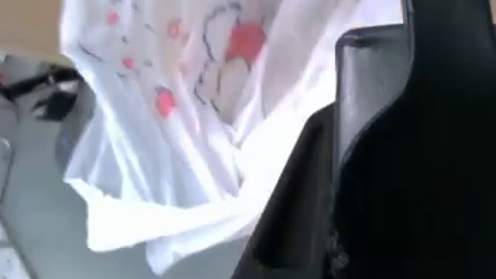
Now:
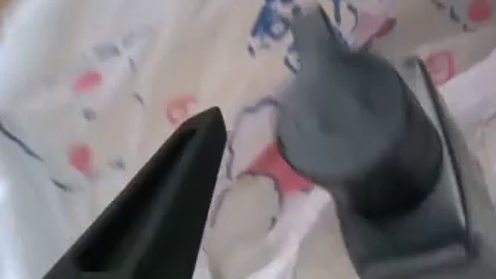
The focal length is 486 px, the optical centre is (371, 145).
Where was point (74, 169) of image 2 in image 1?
[127, 68]
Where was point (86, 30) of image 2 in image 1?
out of view
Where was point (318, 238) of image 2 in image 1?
[272, 82]
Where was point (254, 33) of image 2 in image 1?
out of view
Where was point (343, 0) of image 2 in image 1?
out of view
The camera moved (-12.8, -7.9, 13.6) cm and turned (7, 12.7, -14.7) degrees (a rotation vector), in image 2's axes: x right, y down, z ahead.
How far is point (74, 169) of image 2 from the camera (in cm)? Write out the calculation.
In image 1: (127, 68)
Lens distortion: small
Corrected for the turn = (127, 68) rotated by (-7, -12.7, 14.7) degrees = (6, 39)
Shift in y = 39 - 169 = -130 px
Pixels from centre = 39 - 145 = -106 px
Depth = (focal length * move down - pixels from centre * move ahead) / shift = (486 * (-7.9) - (-106) * 13.6) / (-130) = (-3839.4 - (-1441.6)) / (-130) = -2397.8 / (-130) = 18.4 cm
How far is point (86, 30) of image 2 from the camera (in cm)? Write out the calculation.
In image 1: out of view, so can't triangulate
Depth by eye: about 15.1 cm
